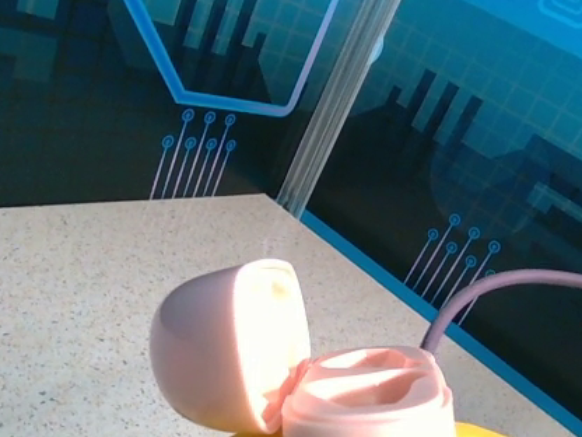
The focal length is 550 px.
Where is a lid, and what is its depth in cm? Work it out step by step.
Pixel: (230, 332)
Opposite edges: (230, 269), (230, 430)
Apparent size = 430 − 269 = 161 px
Actual size ≈ 2.0 cm
Distance from the camera = focal length × actual size ÷ apparent size = 550 × 2.0 ÷ 161 = 6.8 cm
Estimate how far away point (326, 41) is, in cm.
82.1
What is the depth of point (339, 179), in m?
0.929
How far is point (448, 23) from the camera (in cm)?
79.4
